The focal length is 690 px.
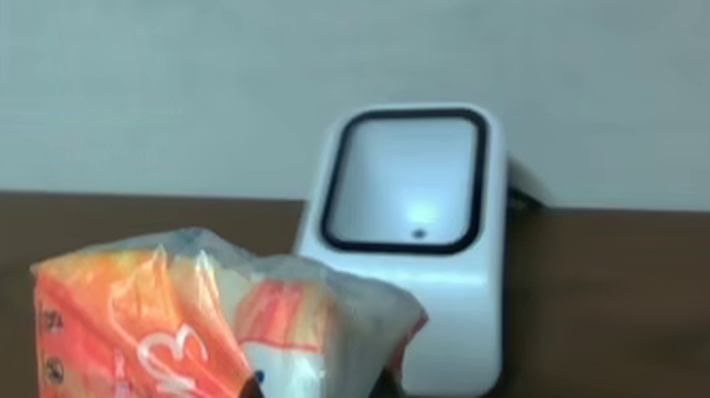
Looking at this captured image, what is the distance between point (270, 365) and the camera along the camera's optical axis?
0.264 ft

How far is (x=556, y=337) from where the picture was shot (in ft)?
1.12

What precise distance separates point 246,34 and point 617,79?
21.0 centimetres

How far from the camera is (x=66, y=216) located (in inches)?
20.25

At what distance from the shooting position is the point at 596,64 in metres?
0.37

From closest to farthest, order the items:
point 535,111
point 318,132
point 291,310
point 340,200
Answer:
1. point 291,310
2. point 340,200
3. point 535,111
4. point 318,132

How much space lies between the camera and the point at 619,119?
0.38 m

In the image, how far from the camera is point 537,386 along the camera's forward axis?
12.56 inches

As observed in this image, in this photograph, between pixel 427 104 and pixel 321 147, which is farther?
pixel 321 147

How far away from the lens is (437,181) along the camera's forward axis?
1.089 feet

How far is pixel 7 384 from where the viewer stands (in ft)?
1.21

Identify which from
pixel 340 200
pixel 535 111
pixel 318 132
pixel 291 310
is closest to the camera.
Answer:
pixel 291 310

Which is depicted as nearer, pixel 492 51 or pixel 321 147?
pixel 492 51

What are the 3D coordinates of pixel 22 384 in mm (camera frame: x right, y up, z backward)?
(-183, -102, -367)

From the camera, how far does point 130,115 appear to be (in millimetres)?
467

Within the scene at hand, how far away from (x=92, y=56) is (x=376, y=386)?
1.376 ft

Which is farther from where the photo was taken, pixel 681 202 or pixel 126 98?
pixel 126 98

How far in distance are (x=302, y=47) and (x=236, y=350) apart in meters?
0.34

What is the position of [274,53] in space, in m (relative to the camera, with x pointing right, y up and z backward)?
(-0.049, 0.088, -0.412)

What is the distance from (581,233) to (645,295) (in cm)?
6.0

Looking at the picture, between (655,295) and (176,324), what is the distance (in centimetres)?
31.9

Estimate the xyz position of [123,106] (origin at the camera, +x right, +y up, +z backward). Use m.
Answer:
(-0.160, 0.064, -0.465)

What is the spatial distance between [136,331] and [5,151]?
493 millimetres
